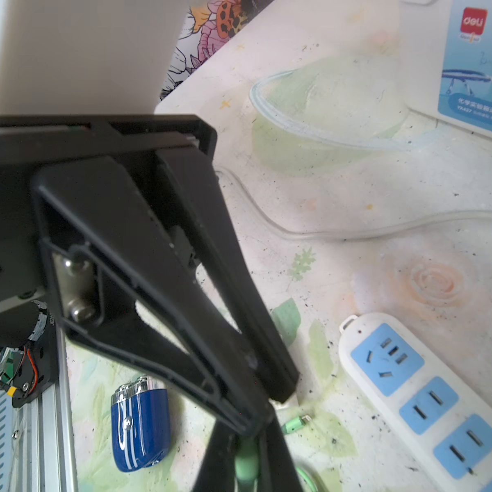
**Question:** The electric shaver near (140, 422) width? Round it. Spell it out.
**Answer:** five centimetres

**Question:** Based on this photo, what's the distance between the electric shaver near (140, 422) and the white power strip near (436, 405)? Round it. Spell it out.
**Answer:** twenty-three centimetres

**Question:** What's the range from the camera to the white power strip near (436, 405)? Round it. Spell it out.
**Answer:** seventeen centimetres

